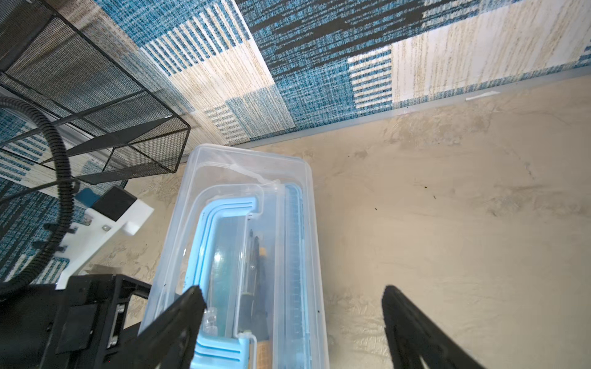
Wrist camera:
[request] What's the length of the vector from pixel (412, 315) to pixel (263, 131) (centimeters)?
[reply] Roughly 49 cm.
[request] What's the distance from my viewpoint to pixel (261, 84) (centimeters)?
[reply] Roughly 42 cm.
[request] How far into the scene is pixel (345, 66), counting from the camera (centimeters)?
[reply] Roughly 37 cm.
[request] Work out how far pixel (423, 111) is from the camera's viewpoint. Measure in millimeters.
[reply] Roughly 372 mm.
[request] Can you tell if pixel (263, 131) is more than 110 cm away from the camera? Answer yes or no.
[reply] No.
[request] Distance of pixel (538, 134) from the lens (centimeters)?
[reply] Roughly 28 cm.
